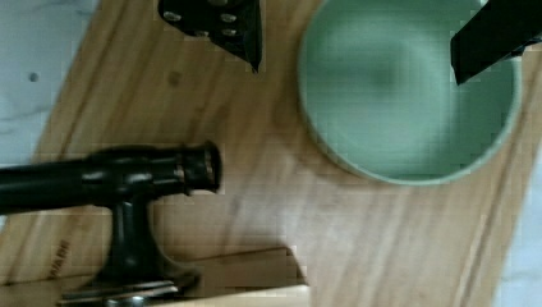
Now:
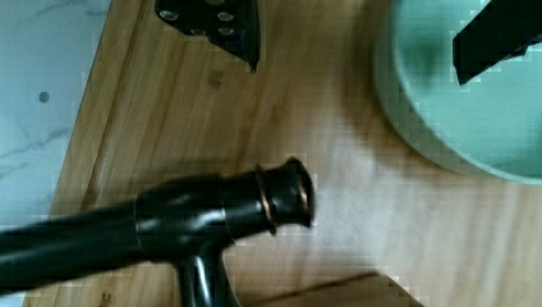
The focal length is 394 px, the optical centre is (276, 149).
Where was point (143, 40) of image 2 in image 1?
[120, 40]
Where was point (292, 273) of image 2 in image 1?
[219, 241]
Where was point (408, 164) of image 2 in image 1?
[321, 166]
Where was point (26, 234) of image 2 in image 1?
[2, 174]
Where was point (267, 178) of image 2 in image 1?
[186, 153]
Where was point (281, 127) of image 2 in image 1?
[224, 123]
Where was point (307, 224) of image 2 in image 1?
[214, 191]
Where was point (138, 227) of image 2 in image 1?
[85, 177]
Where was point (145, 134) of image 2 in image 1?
[111, 117]
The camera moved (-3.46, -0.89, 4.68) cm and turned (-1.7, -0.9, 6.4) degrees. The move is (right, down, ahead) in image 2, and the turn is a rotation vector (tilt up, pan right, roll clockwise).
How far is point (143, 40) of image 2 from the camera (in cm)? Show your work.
Match in image 1: (120, 40)
Lens distortion: small
With the camera's turn undone = (120, 40) rotated by (1.7, 0.9, -6.4) degrees = (114, 46)
Parallax in x = 114 − 143 = -29 px
Pixels from centre = 114 − 276 = -162 px
Depth = (focal length × move right − pixels from centre × move ahead) / parallax = (394 × (-3.46) − (-162) × 4.68) / (-29) = (-1363.24 − (-758.16)) / (-29) = -605.08 / (-29) = 20.9 cm
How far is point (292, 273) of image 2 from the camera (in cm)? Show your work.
Match in image 1: (219, 241)
Lens distortion: small
With the camera's turn undone = (219, 241) rotated by (1.7, 0.9, -6.4) degrees = (236, 234)
Parallax in x = 236 − 292 = -56 px
Pixels from centre = 236 − 276 = -40 px
Depth = (focal length × move right − pixels from centre × move ahead) / parallax = (394 × (-3.46) − (-40) × 4.68) / (-56) = (-1363.24 − (-187.2)) / (-56) = -1176.04 / (-56) = 21.0 cm
